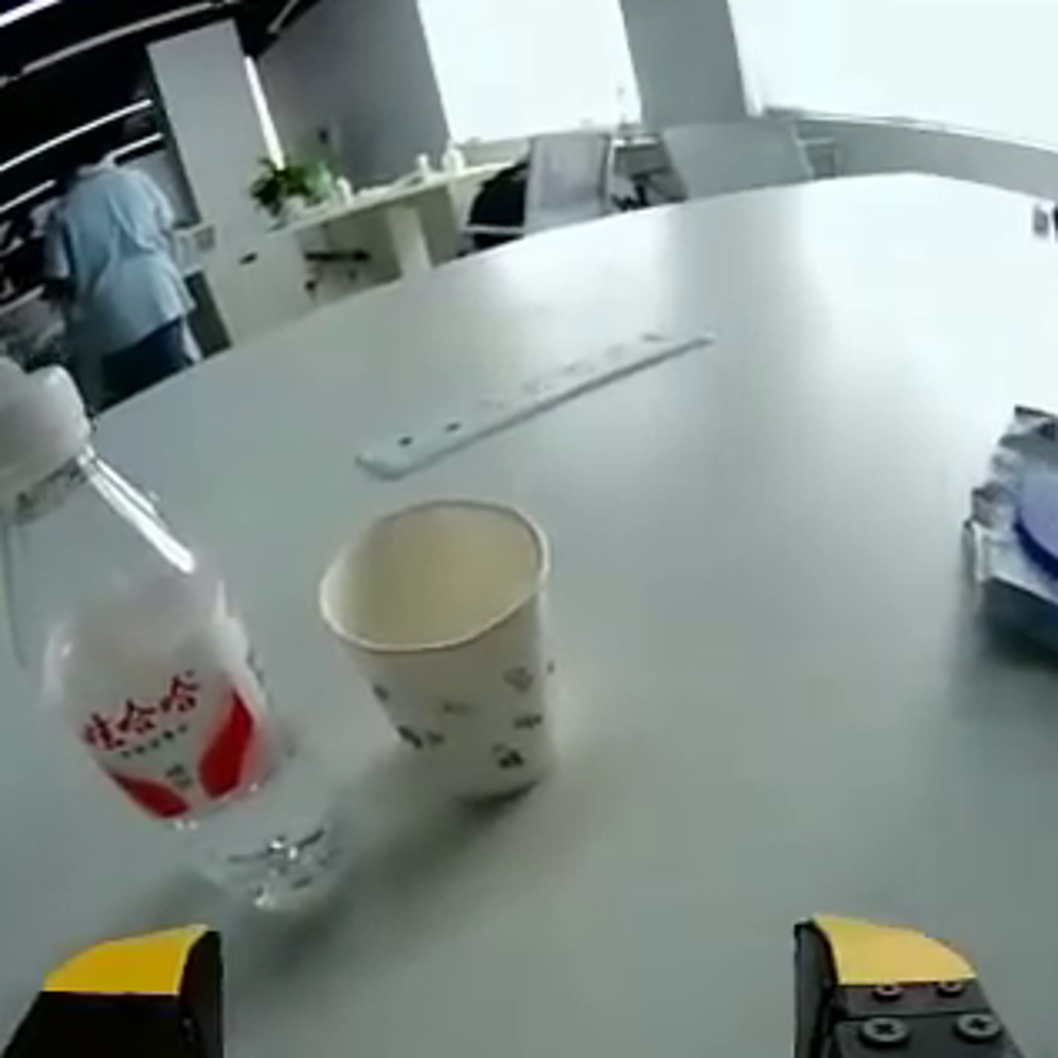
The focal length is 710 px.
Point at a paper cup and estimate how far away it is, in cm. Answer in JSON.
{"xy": [435, 592], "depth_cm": 23.1}
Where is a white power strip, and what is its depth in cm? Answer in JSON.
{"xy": [392, 458], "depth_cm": 45.3}
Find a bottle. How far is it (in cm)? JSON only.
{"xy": [125, 625], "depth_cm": 14.5}
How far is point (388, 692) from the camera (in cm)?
19.7
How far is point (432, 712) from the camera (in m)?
0.20
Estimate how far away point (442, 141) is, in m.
3.68
